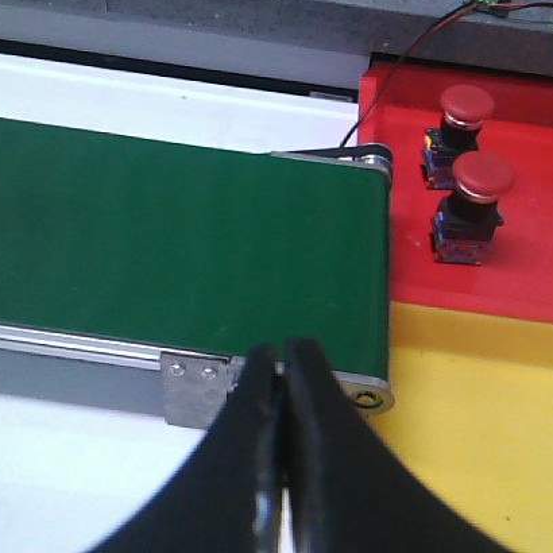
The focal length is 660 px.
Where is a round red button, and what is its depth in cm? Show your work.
Pixel: (484, 174)
Edge pixels: (455, 177), (514, 177)
Apparent size = 514 − 455 = 59 px
Actual size ≈ 3.6 cm
Depth = focal length × actual size ÷ apparent size = 660 × 3.6 ÷ 59 = 40.3 cm
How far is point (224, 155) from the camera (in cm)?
41.7
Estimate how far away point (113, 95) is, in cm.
56.5
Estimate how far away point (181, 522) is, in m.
0.07
